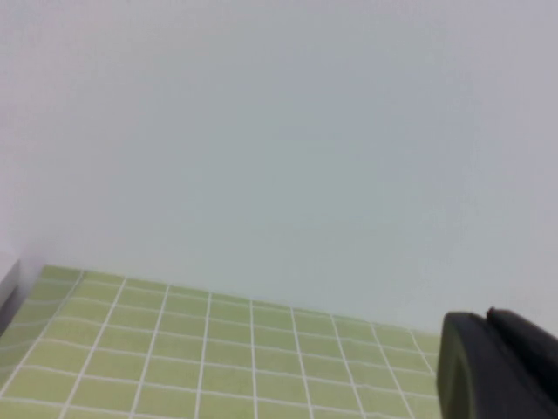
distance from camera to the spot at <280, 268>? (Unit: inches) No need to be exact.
~23in
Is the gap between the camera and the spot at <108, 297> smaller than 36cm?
Nope
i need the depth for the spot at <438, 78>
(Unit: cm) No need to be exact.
~52cm
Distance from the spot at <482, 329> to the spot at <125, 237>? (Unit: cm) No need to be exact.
~51cm
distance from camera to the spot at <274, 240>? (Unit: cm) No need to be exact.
~58cm
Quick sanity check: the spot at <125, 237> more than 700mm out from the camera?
Nope
